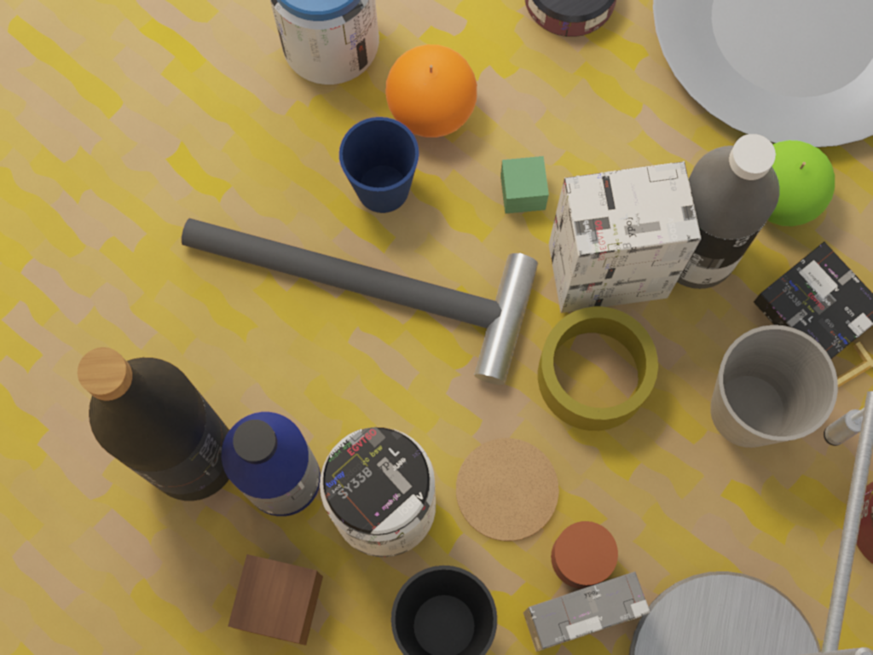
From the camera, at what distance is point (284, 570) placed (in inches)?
39.98

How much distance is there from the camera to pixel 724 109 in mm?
1158

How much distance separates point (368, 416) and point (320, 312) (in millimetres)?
101

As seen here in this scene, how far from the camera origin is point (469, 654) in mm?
996

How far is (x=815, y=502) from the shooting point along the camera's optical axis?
1084mm

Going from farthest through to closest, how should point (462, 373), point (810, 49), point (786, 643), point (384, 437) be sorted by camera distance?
1. point (810, 49)
2. point (462, 373)
3. point (786, 643)
4. point (384, 437)

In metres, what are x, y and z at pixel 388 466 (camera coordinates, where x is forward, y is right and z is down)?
(0.951, -0.035, 0.101)

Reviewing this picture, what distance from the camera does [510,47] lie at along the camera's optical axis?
47.11 inches

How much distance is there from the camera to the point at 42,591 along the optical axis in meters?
1.067

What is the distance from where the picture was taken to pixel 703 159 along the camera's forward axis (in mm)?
999

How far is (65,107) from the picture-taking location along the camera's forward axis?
118.3cm

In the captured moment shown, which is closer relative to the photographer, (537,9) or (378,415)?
(378,415)

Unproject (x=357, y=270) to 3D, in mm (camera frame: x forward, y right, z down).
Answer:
(1113, -67, -48)

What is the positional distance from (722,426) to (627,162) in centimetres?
25.6

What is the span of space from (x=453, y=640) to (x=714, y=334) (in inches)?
13.39

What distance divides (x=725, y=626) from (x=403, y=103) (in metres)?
0.506

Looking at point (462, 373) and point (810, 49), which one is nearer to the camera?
point (462, 373)
